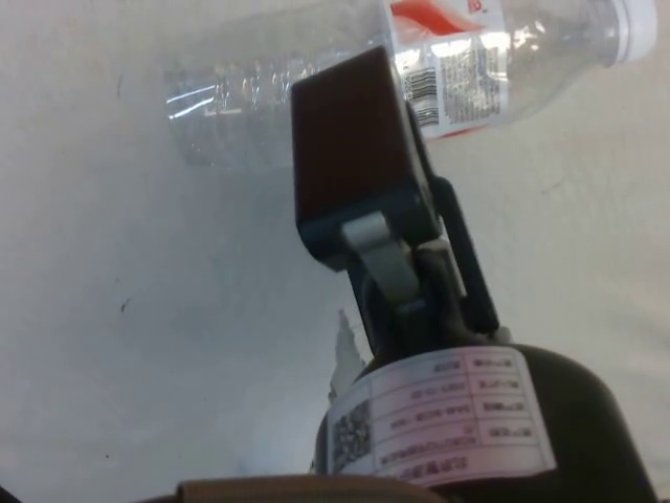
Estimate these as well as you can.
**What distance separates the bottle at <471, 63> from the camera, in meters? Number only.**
0.275

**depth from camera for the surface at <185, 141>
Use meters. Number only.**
0.291

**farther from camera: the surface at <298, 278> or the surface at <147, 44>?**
surface at <298, 278>

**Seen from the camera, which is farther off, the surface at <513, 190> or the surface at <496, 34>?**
surface at <513, 190>

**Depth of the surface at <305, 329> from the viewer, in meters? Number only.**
0.482

